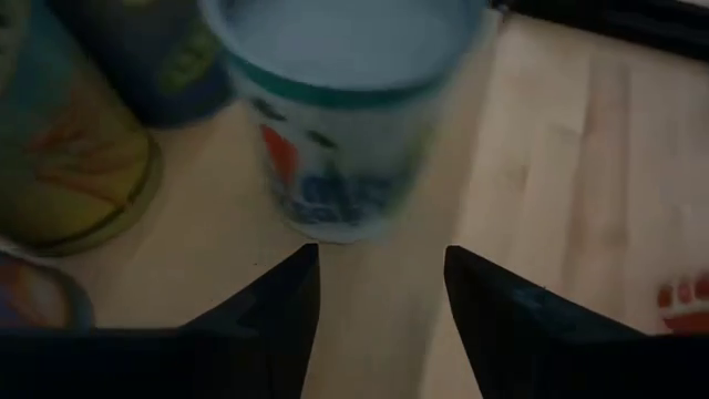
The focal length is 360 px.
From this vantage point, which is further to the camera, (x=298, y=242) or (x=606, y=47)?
(x=606, y=47)

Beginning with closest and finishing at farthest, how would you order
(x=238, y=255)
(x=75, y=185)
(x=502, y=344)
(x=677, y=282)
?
(x=502, y=344) → (x=75, y=185) → (x=238, y=255) → (x=677, y=282)

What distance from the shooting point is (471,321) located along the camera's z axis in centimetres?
8.9

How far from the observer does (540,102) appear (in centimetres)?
37.5

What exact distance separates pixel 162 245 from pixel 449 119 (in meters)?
0.29

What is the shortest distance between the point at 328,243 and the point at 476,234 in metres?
0.20

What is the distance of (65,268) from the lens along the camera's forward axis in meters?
0.13

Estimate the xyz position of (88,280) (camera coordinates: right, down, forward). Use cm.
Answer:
(-9.9, 2.9, 13.1)

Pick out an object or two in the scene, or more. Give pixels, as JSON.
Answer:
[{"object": "can", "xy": [349, 111]}]

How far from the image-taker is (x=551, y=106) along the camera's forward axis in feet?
1.22

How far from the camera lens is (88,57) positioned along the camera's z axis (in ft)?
0.38

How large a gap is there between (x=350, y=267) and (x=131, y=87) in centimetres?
11.2

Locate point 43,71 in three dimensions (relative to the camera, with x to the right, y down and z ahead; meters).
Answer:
(-0.081, -0.034, 0.092)

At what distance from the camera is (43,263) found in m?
0.13

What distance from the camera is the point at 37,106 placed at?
0.09 m

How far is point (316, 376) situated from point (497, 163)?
27.9 cm

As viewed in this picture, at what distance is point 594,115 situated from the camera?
1.213 ft

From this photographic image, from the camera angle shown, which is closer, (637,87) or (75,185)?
(75,185)
